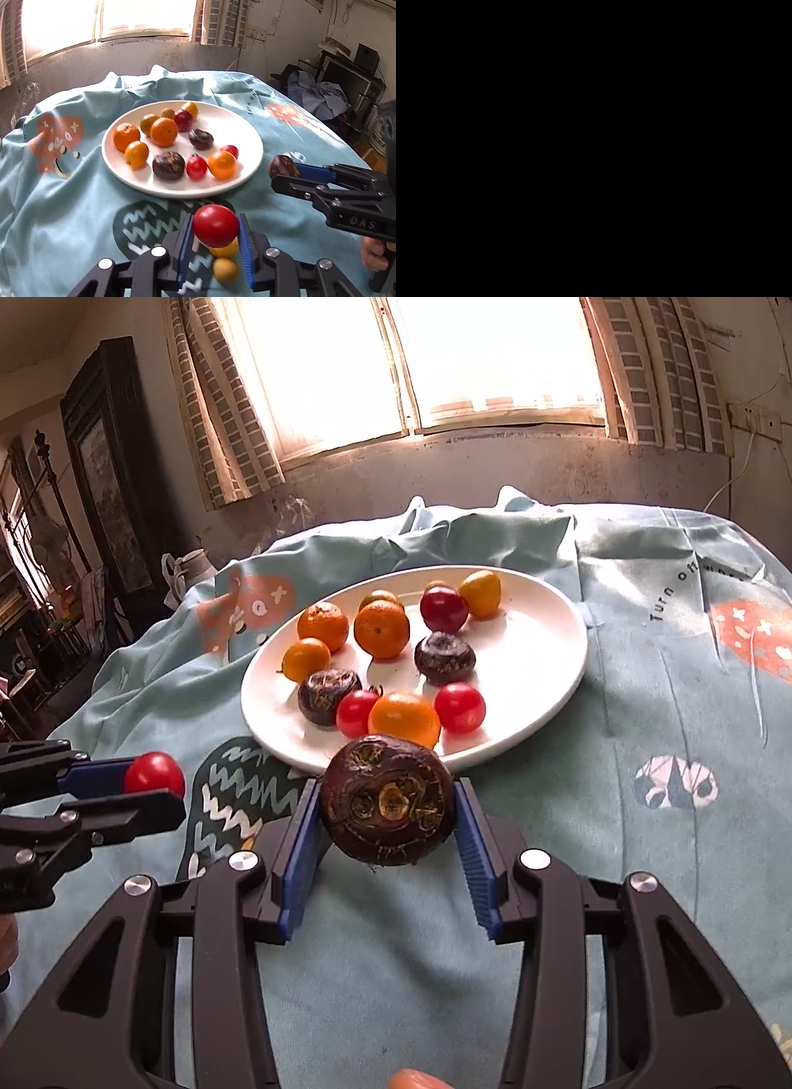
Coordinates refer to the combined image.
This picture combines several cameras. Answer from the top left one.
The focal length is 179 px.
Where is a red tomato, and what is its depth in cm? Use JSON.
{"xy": [215, 228], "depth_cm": 10.3}
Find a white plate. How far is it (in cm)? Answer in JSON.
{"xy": [238, 116], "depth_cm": 33.5}
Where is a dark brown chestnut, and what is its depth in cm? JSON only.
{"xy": [284, 165], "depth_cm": 16.2}
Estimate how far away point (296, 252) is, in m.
0.190
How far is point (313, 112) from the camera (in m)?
0.918
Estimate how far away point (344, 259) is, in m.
0.177
